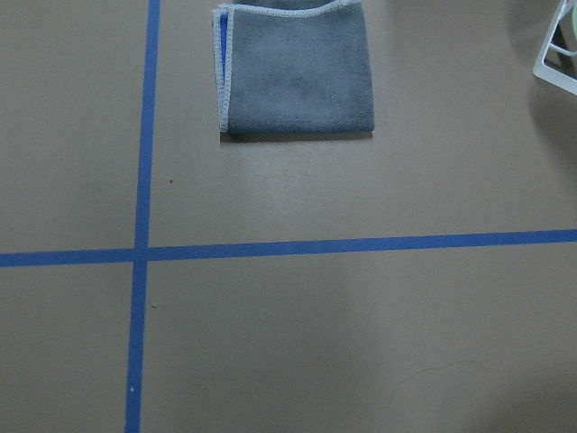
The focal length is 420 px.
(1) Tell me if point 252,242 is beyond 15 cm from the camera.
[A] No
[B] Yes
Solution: [B]
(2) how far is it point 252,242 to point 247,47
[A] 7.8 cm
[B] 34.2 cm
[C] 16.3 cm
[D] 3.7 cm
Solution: [C]
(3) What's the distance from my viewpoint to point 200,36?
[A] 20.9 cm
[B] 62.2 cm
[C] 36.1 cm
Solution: [C]
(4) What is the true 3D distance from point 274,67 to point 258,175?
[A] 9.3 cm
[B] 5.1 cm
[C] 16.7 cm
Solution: [A]
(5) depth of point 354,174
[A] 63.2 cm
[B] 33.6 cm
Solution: [B]
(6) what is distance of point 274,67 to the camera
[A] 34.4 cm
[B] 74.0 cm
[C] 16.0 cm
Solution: [A]
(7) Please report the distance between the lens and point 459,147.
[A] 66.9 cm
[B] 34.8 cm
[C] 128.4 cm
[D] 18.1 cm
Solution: [B]
